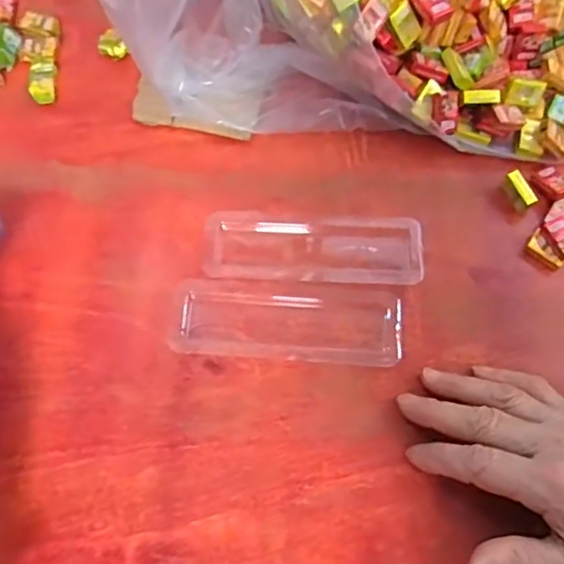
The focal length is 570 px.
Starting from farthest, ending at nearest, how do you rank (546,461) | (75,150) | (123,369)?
(75,150) > (123,369) > (546,461)

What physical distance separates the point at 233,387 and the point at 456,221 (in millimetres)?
182

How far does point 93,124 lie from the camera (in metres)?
0.399

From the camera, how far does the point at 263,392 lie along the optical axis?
1.113 feet

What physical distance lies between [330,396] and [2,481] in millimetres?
189

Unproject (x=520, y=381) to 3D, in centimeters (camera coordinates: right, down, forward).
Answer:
(13.7, 5.7, 32.2)

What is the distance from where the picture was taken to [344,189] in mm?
386

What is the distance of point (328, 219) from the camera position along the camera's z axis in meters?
0.377

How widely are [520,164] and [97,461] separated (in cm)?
32.9

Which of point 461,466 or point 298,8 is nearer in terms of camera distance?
point 461,466

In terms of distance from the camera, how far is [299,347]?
349mm

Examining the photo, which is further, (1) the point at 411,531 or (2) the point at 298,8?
(2) the point at 298,8

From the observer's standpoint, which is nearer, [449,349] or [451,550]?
[451,550]

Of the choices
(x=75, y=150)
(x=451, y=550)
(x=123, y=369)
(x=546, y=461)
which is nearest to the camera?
(x=546, y=461)

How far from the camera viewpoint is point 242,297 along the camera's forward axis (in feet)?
1.176

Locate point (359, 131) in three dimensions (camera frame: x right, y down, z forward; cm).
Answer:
(5.5, -10.7, 40.3)

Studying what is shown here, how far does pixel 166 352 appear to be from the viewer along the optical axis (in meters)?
0.346

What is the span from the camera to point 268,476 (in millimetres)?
320

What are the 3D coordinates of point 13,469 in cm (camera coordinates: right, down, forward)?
(-14.9, 10.4, 32.0)

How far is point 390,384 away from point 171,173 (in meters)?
0.200

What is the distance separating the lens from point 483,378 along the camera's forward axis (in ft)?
1.078

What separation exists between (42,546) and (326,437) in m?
0.164

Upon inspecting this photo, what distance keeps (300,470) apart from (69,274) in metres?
0.188
